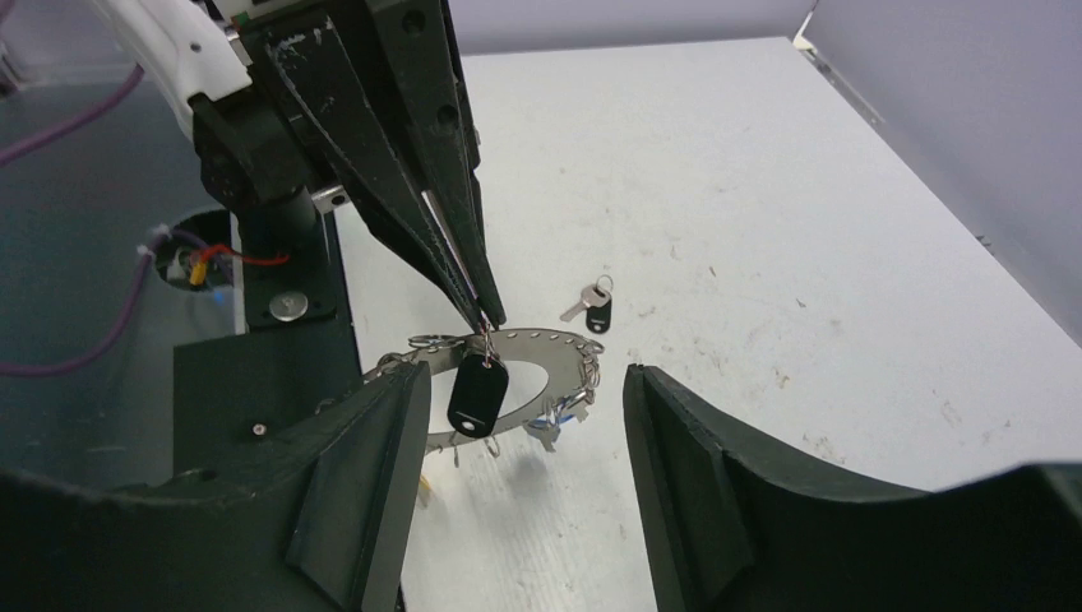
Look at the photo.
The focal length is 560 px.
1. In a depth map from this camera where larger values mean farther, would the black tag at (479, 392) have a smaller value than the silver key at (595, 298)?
yes
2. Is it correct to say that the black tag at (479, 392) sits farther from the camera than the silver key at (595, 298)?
no
